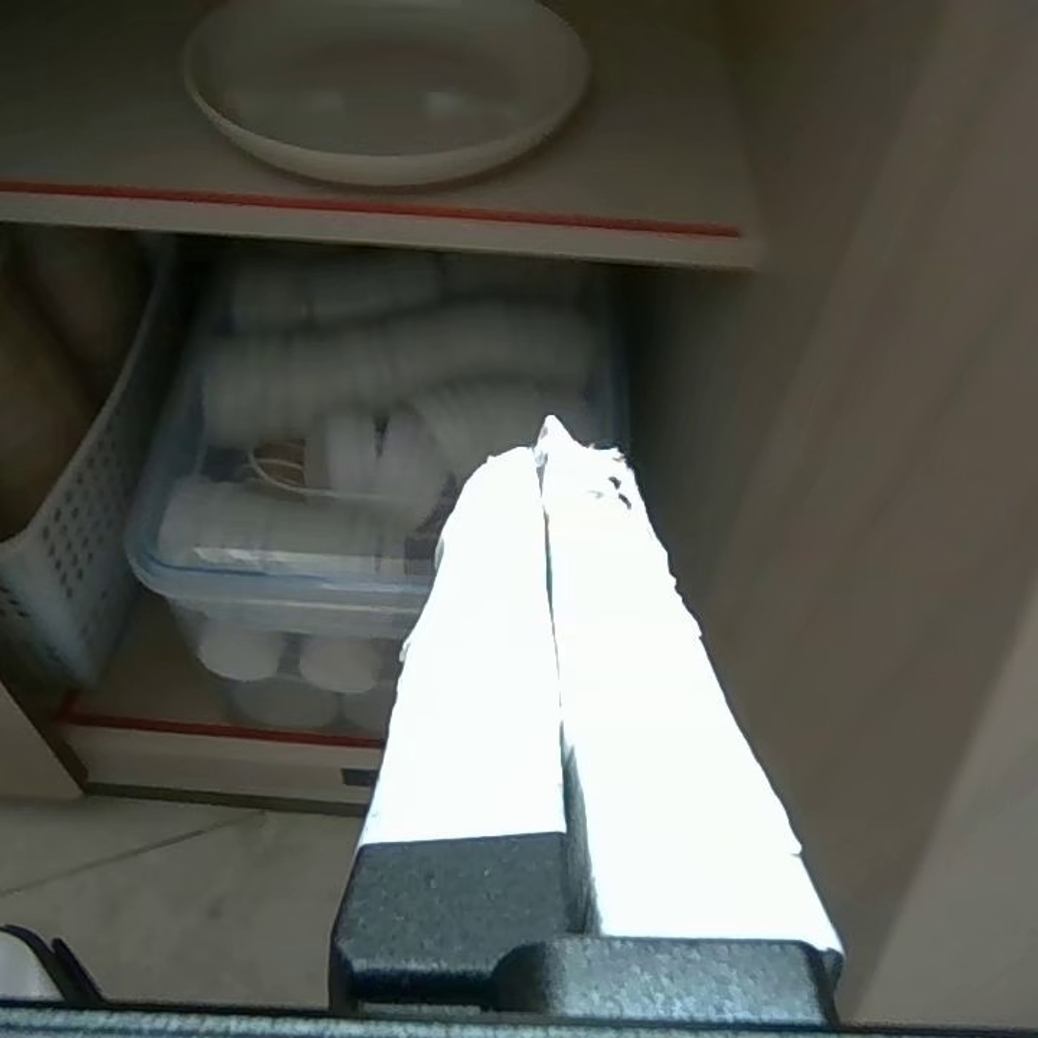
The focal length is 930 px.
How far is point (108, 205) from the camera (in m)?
0.43
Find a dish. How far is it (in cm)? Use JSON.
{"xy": [385, 88], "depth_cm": 49.2}
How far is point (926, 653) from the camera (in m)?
0.26
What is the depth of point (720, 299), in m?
0.47
